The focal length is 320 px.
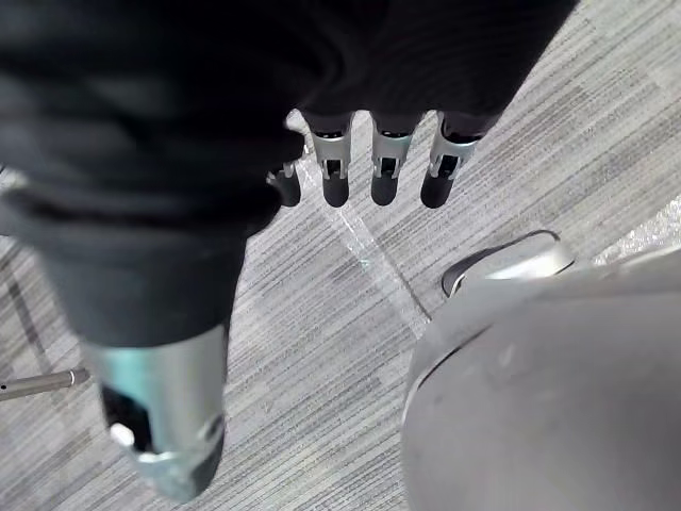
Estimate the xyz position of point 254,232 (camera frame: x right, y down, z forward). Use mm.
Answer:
(-15, -7, 62)

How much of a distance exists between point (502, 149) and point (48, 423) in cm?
109.1

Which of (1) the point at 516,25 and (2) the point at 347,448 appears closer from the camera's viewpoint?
(1) the point at 516,25

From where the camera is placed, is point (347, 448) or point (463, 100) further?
point (347, 448)

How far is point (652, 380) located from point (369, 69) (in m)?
0.132

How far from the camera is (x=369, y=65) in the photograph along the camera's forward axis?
0.067 metres

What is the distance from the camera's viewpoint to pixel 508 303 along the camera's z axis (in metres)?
0.166

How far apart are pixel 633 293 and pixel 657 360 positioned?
1.27 inches

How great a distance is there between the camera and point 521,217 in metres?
0.515

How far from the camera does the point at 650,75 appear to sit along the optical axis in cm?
47.6

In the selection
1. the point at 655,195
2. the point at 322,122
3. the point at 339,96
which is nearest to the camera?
the point at 339,96

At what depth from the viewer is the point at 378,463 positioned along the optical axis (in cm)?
56.3

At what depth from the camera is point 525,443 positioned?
0.387ft

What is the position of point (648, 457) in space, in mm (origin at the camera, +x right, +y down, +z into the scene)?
(97, 58, 96)

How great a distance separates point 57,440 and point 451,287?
90.5 cm

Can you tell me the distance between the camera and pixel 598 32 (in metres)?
0.495

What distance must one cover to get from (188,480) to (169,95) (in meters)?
0.079

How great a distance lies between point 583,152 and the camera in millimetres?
497

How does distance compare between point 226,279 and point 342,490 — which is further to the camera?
point 342,490

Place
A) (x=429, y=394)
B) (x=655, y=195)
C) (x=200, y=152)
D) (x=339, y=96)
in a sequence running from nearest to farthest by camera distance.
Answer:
(x=200, y=152), (x=339, y=96), (x=429, y=394), (x=655, y=195)

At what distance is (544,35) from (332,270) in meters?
0.529

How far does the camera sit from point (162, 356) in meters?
0.061

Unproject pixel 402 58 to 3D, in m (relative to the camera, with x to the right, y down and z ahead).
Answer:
(0.015, -0.043, 0.066)
